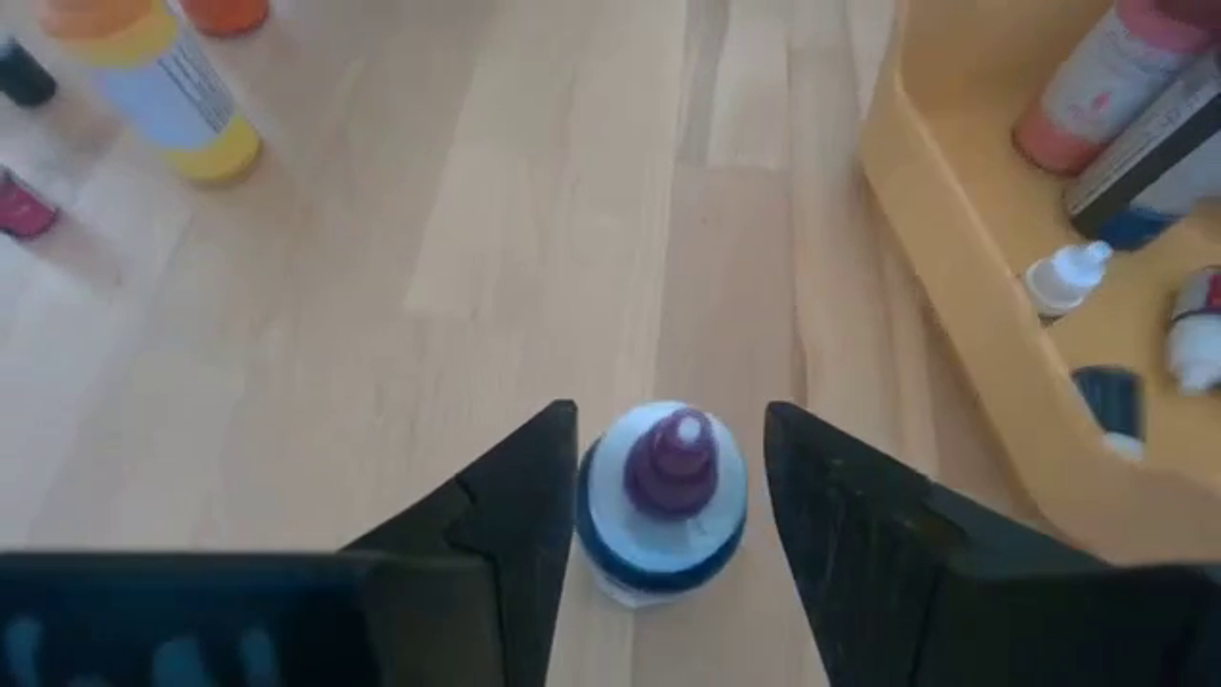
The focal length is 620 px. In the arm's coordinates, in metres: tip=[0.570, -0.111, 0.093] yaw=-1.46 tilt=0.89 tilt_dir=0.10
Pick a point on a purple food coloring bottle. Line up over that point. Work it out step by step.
Purple food coloring bottle: pixel (661, 500)
Spot straight below the gripper: (669, 445)
Offset right in the image ≈ -0.001 m
Offset up in the image ≈ -0.008 m
Image right, in the arm's axes = (cos(yaw), sin(yaw)) = (cos(-1.46), sin(-1.46)) = (0.111, -0.994)
Image up, in the arm's axes = (-sin(yaw), cos(yaw)) = (0.994, 0.111)
Move = offset right * image right + offset up * image up = -0.001 * (0.111, -0.994) + (-0.008) * (0.994, 0.111) = (-0.008, 0.000) m
Target = tip + move = (0.570, -0.111) + (-0.008, 0.000) = (0.562, -0.111) m
Distance to move = sqrt((-0.008)^2 + 0.000^2) = 0.008 m
Lined up already (within 0.02 m)? 0.008 < 0.02, so yes
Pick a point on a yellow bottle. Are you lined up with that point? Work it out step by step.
Yellow bottle: pixel (165, 86)
Spot straight below the gripper: (669, 445)
Offset right in the image ≈ -0.155 m
Offset up in the image ≈ 0.132 m
Image right, in the arm's axes = (cos(yaw), sin(yaw)) = (cos(-1.46), sin(-1.46)) = (0.111, -0.994)
Image up, in the arm's axes = (-sin(yaw), cos(yaw)) = (0.994, 0.111)
Move = offset right * image right + offset up * image up = -0.155 * (0.111, -0.994) + 0.132 * (0.994, 0.111) = (0.114, 0.169) m
Target = tip + move = (0.570, -0.111) + (0.114, 0.169) = (0.684, 0.058) m
Distance to move = sqrt(0.114^2 + 0.169^2) = 0.204 m
Lined up (within 0.02 m)? 0.204 >= 0.02, so no
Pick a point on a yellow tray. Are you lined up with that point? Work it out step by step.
Yellow tray: pixel (954, 210)
Spot straight below the gripper: (669, 445)
Offset right in the image ≈ 0.091 m
Offset up in the image ≈ 0.085 m
Image right, in the arm's axes = (cos(yaw), sin(yaw)) = (cos(-1.46), sin(-1.46)) = (0.111, -0.994)
Image up, in the arm's axes = (-sin(yaw), cos(yaw)) = (0.994, 0.111)
Move = offset right * image right + offset up * image up = 0.091 * (0.111, -0.994) + 0.085 * (0.994, 0.111) = (0.095, -0.081) m
Target = tip + move = (0.570, -0.111) + (0.095, -0.081) = (0.665, -0.192) m
Distance to move = sqrt(0.095^2 + (-0.081)^2) = 0.125 m
Lined up (within 0.02 m)? 0.125 >= 0.02, so no
